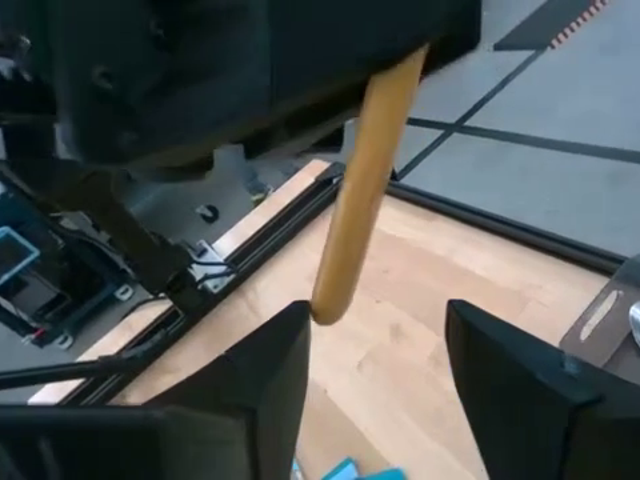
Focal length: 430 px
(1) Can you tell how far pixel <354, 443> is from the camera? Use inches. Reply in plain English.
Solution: About 18.0 inches.
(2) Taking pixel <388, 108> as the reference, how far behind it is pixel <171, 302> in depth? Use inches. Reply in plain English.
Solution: It's 25.4 inches deeper.
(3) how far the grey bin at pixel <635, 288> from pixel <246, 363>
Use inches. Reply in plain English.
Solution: Just about 17.0 inches.
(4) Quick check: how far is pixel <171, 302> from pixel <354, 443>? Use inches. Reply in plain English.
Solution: My estimate is 16.2 inches.
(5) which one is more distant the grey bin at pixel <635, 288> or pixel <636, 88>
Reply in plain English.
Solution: The farther one is pixel <636, 88>.
